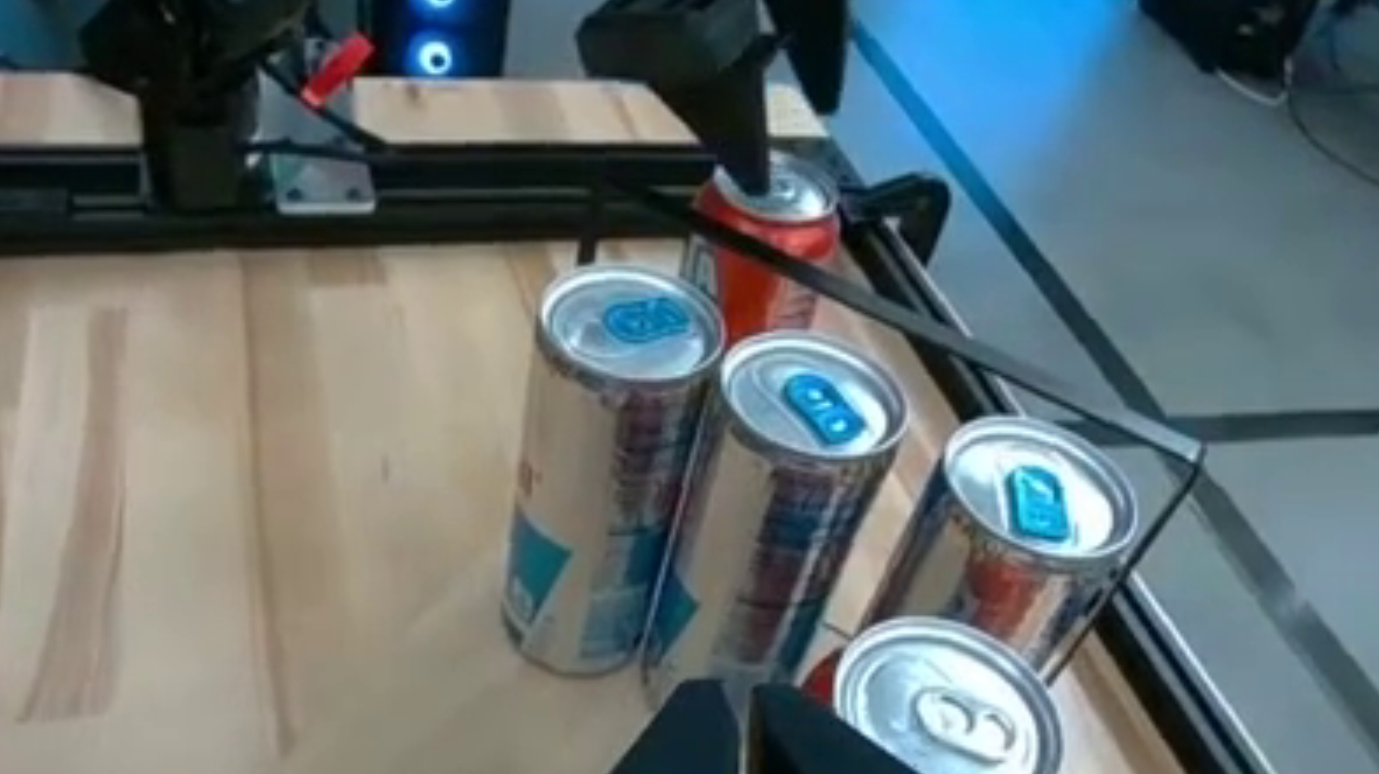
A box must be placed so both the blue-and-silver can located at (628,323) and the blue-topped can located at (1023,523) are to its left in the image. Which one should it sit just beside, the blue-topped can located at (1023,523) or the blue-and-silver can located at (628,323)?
The blue-topped can

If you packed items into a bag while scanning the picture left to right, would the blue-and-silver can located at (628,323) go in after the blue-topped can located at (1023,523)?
No

